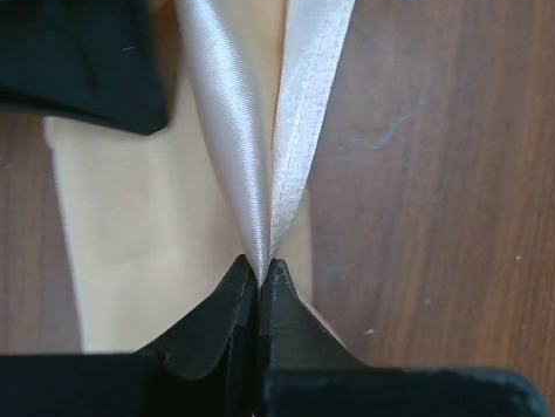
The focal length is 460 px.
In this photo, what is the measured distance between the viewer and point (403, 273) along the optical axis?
0.21 meters

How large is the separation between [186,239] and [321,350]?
128 mm

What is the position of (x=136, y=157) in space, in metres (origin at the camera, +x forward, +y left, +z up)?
(0.189, 0.058, 0.021)

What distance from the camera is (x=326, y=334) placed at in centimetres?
8.7

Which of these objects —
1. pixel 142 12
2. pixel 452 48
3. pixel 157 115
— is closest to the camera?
pixel 142 12

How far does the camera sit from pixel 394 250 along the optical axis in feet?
0.68

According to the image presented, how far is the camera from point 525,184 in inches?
8.27

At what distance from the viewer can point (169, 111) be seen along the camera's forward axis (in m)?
0.19

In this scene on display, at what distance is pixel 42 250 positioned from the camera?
0.633 ft

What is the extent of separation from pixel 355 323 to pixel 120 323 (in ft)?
0.34

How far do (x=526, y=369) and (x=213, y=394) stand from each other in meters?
0.22

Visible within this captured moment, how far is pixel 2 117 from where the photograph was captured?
0.18 meters

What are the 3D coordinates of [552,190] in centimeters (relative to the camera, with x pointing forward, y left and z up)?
(21.2, -13.0, 0.9)

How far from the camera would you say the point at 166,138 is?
0.623 ft

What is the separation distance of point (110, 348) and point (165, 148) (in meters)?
0.09

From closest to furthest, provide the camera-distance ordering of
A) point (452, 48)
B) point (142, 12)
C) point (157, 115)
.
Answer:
point (142, 12) → point (157, 115) → point (452, 48)

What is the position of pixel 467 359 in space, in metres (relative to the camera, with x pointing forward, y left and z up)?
(0.219, -0.092, -0.072)

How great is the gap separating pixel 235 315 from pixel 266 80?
8.2 centimetres

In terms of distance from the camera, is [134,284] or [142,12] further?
[134,284]

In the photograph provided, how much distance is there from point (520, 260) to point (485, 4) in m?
0.12

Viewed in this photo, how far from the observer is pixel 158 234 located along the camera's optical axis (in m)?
0.20

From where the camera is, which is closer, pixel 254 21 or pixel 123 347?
pixel 254 21
